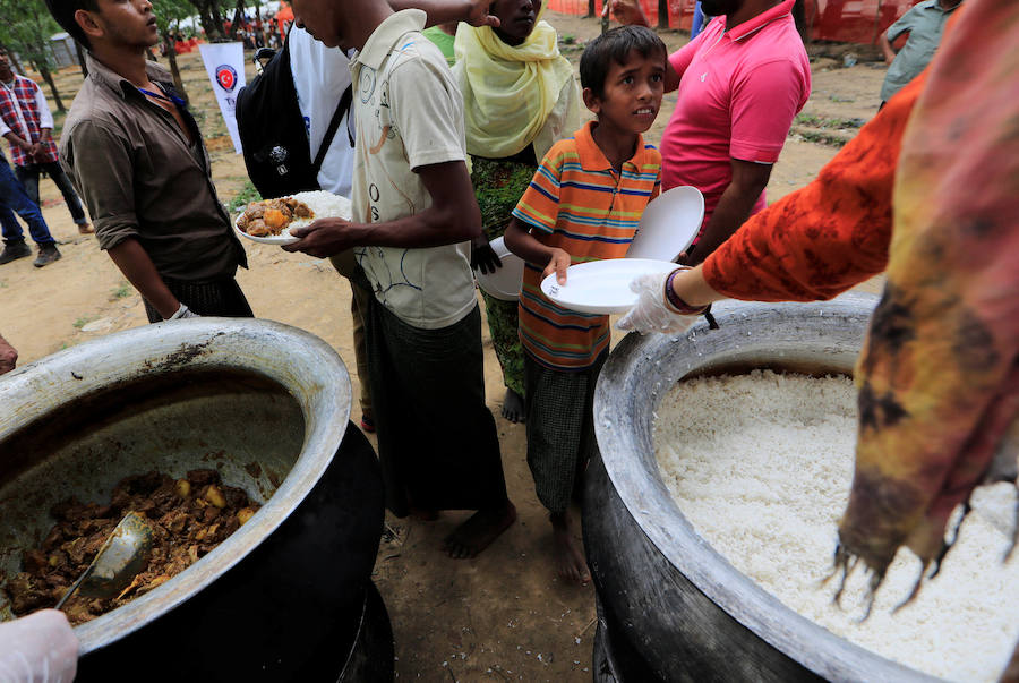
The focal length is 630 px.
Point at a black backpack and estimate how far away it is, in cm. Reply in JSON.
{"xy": [280, 131], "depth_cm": 159.8}
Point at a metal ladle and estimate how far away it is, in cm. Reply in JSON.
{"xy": [116, 561], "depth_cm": 105.5}
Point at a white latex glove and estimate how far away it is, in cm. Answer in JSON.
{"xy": [653, 309], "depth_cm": 99.2}
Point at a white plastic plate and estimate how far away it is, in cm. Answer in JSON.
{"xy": [601, 284], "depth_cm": 117.2}
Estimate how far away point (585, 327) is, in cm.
137.2
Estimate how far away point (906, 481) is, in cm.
52.9
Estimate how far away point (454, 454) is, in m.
1.461
